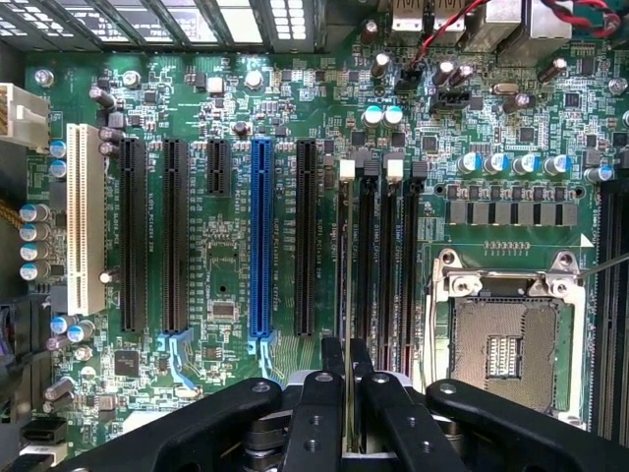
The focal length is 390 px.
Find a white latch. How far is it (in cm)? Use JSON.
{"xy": [346, 168], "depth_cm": 16.6}
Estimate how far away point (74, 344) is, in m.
0.188
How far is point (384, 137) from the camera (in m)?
0.183
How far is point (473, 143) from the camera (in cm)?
18.3
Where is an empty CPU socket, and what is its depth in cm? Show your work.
Pixel: (506, 344)
Edges: (453, 350), (553, 356)
Apparent size = √((553 - 453)² + (356 - 350)²) = 100 px
True size ≈ 4.9 cm
Distance from the camera = focal length · true size / apparent size = 390 · 4.9 / 100 = 19.1 cm
